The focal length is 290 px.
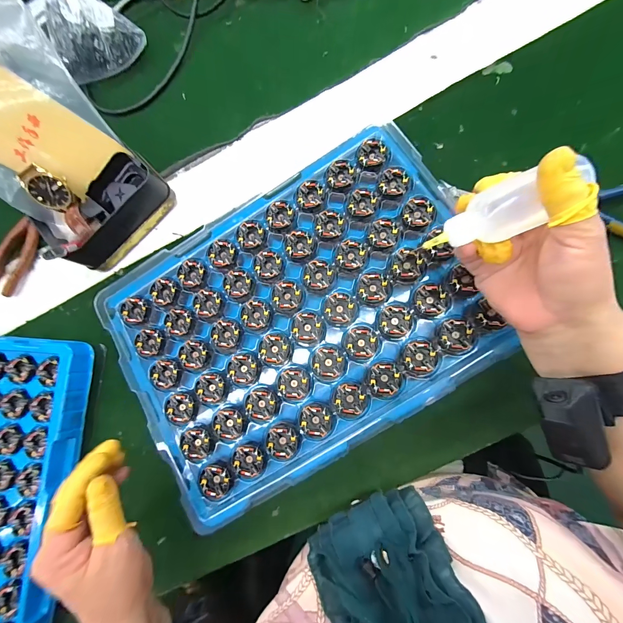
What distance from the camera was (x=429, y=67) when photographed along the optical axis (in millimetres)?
350

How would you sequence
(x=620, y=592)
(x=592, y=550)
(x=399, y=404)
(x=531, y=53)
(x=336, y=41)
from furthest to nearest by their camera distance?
(x=336, y=41), (x=531, y=53), (x=399, y=404), (x=592, y=550), (x=620, y=592)

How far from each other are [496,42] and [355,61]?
158 millimetres

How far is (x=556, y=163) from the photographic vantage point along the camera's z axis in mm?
167

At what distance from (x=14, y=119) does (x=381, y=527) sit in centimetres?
49.8

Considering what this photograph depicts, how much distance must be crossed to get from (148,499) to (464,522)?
1.041 feet

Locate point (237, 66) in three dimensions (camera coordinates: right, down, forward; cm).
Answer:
(-9.7, -32.0, 38.7)

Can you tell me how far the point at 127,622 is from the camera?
0.690ft

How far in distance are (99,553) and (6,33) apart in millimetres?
442

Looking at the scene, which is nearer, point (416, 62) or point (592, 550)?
point (592, 550)

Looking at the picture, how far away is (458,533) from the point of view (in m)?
0.197

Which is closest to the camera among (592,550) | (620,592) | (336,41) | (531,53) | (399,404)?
(620,592)

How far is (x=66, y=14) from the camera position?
36.5cm

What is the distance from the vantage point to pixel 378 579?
19.5 centimetres

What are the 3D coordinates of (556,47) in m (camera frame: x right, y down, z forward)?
(0.267, -0.288, 0.328)

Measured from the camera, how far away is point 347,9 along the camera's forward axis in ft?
1.244

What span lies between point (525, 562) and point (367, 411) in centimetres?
13.9

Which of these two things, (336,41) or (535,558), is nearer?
(535,558)

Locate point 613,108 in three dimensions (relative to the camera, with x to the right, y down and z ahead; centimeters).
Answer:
(30.8, -20.7, 30.5)

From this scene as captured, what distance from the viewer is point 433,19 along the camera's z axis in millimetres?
361

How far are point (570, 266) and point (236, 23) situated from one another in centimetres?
49.7

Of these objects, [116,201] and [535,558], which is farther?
[116,201]

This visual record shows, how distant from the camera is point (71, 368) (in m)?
0.308
